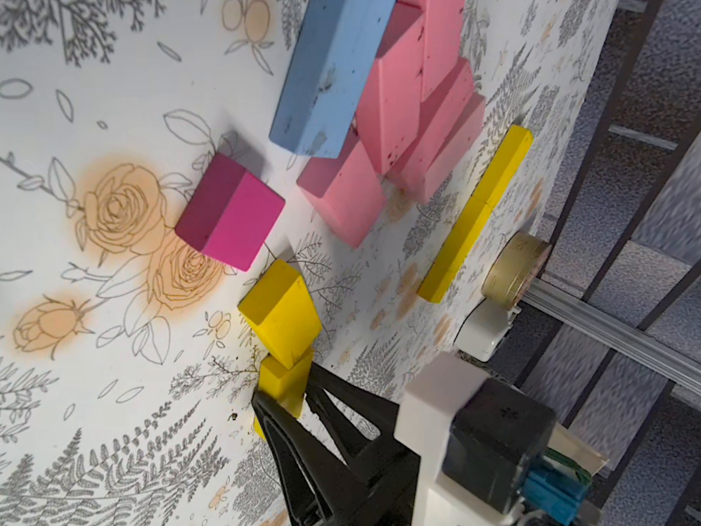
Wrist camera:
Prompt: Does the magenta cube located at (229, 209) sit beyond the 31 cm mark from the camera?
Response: no

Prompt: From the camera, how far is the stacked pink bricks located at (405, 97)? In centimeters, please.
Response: 21.7 cm

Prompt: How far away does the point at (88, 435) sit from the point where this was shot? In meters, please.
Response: 0.162 m

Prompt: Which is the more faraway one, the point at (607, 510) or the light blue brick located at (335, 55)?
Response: the point at (607, 510)

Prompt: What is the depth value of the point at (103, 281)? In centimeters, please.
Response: 13.6 cm

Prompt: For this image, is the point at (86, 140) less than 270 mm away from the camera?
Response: yes

